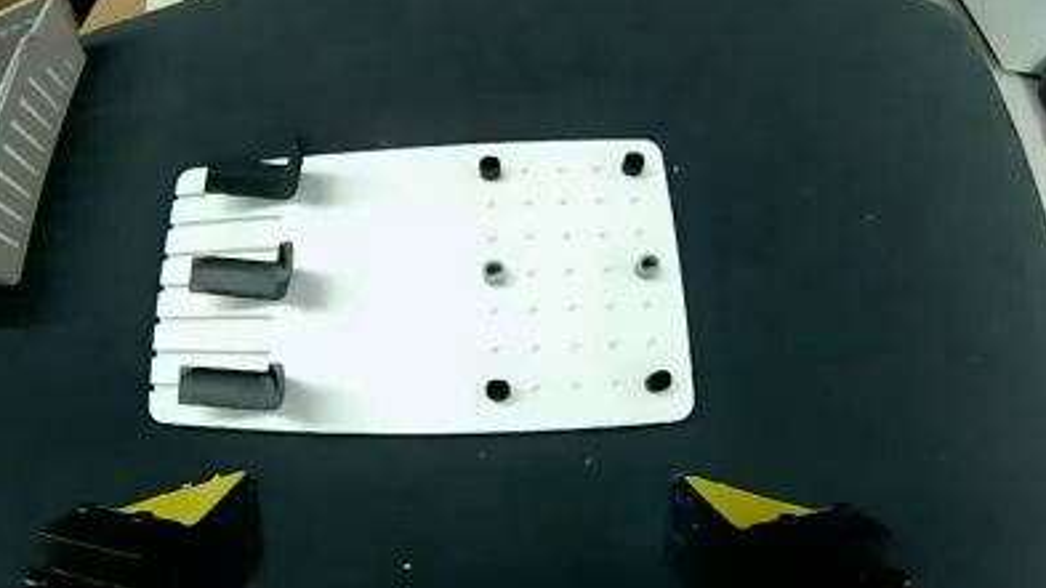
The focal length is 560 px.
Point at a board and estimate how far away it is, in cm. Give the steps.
Position in the image: (432, 288)
Opposite edges: (413, 147), (423, 435)
Size in the image = √((423 - 413)² + (435 - 147)²) = 288 px
Physical size ≈ 16.0 cm
Depth = focal length · physical size / size in the image = 560 · 16.0 / 288 = 31.1 cm
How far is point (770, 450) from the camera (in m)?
0.260
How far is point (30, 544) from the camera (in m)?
0.267
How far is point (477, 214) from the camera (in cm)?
30.3
